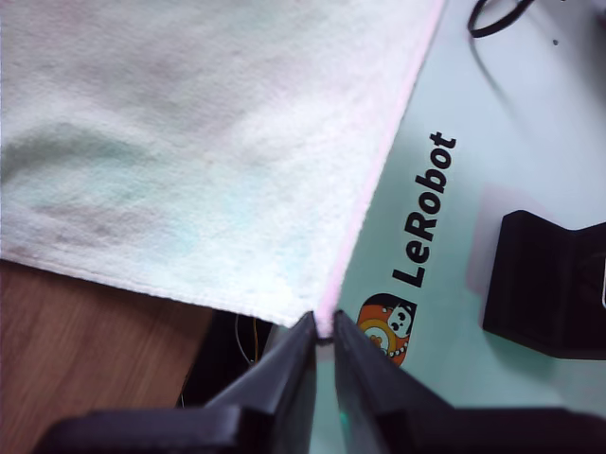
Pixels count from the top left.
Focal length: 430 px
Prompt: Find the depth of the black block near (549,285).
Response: about 28.4 cm

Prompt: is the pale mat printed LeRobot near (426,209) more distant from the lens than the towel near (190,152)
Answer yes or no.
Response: yes

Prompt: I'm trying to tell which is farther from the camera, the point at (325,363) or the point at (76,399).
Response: the point at (325,363)

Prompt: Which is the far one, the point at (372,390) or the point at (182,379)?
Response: the point at (182,379)

